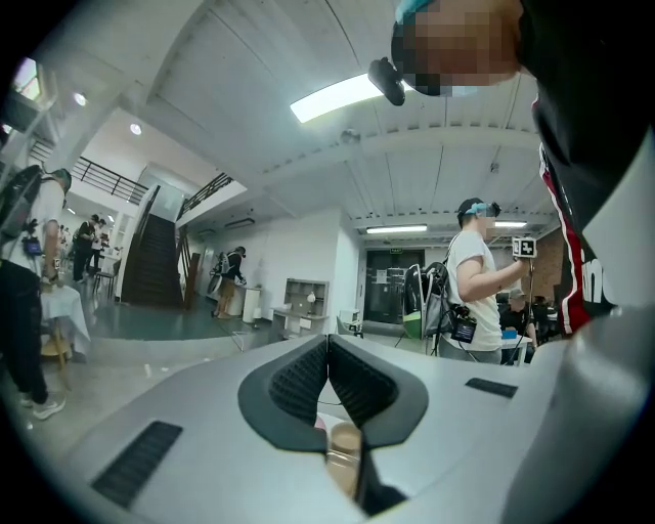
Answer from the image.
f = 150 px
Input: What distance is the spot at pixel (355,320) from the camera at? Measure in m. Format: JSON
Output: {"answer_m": 3.162}
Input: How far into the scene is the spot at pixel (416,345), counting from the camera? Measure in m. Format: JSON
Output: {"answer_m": 3.716}
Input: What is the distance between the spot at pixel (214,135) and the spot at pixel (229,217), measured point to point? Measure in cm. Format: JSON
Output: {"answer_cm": 315.6}
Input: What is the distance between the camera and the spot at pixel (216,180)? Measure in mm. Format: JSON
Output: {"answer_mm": 4327}
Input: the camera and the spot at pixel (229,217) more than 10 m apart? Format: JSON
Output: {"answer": false}
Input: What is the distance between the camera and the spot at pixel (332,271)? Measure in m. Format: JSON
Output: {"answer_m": 3.024}
